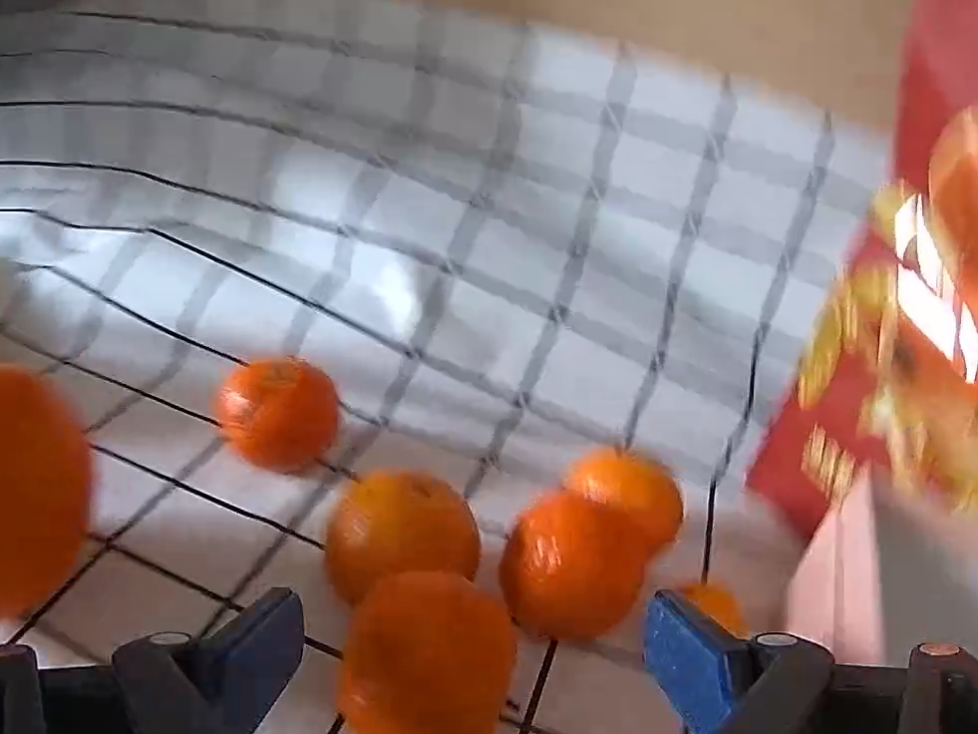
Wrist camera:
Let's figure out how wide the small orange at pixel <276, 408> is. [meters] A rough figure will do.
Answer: 0.04
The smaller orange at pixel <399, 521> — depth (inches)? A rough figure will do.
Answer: 8
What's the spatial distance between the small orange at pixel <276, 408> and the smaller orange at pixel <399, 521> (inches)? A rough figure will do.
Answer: 3
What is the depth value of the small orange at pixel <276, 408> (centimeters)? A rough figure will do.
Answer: 25
